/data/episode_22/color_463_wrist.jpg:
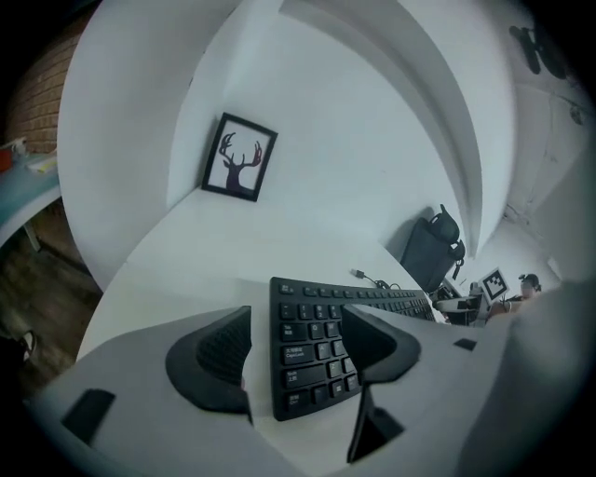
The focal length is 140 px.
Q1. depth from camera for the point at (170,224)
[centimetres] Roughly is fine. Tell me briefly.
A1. About 18 cm.

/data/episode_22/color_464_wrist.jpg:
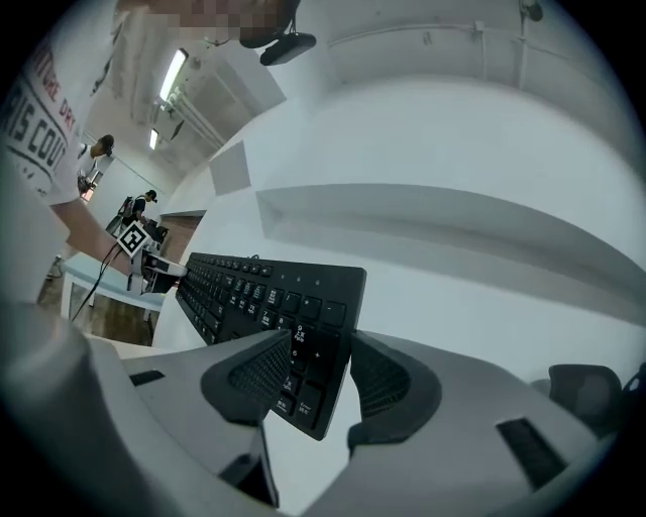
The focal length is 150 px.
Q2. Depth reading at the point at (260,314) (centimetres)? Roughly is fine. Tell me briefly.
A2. 12 cm from the camera.

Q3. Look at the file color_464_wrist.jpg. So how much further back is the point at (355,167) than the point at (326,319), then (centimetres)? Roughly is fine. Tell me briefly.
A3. Estimated 31 cm.

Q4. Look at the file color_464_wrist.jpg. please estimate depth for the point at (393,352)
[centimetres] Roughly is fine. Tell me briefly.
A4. Roughly 7 cm.

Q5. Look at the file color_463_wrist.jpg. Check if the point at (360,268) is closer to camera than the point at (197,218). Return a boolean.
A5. False

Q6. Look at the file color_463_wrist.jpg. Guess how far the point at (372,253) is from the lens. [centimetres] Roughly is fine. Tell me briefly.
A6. 50 cm, roughly.

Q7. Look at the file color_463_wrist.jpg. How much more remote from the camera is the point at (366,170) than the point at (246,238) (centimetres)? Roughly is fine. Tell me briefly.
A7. Around 22 cm deeper.

